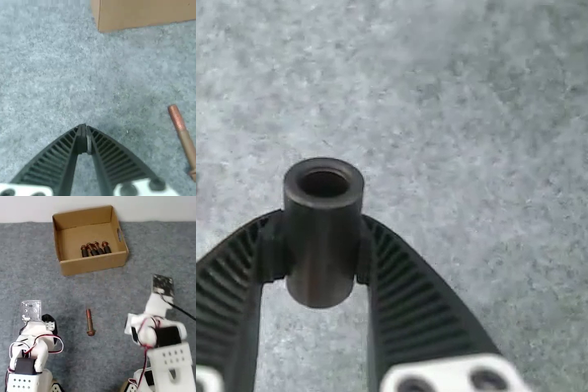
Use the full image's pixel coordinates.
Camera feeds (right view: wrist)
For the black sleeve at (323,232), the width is two centimetres.
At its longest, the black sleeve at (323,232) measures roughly four centimetres.
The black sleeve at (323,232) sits eleven centimetres from the camera.
